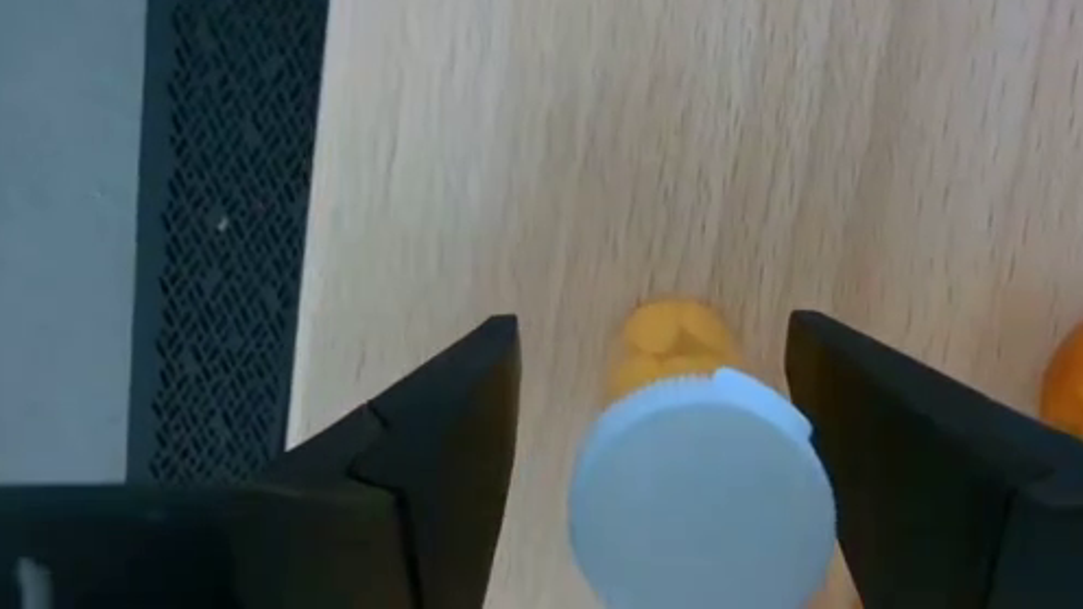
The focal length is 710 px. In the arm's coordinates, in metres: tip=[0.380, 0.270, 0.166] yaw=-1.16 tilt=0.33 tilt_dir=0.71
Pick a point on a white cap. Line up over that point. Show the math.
White cap: at (699, 481)
Spot straight below the gripper: (653, 346)
Gap right in the picture ~ 0.005 m
Gap up in the picture ~ -0.006 m
Picture right, in the arm's axes = (cos(yaw), sin(yaw)) = (cos(-1.16), sin(-1.16)) = (0.399, -0.917)
Picture up, in the arm's axes = (-sin(yaw), cos(yaw)) = (0.917, 0.399)
Move = gap right * picture right + gap up * picture up = 0.005 * (0.399, -0.917) + (-0.006) * (0.917, 0.399) = (-0.004, -0.007) m
New position = tip + move = (0.380, 0.270) + (-0.004, -0.007) = (0.376, 0.263) m
Distance to move = sqrt((-0.004)**2 + (-0.007)**2) = 0.008 m
Lined up already (within 0.02 m)? 0.008 < 0.02, so yes
